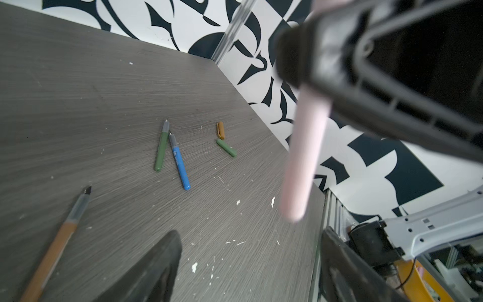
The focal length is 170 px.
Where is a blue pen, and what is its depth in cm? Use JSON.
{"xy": [180, 166], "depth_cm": 30.3}
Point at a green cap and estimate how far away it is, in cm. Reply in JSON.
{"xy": [226, 148], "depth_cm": 42.9}
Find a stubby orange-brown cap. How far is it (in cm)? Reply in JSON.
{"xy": [220, 130], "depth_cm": 46.0}
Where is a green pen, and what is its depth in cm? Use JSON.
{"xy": [162, 149], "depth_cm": 30.3}
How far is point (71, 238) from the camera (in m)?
0.17
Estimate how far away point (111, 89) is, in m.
0.32
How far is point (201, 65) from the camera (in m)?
0.66
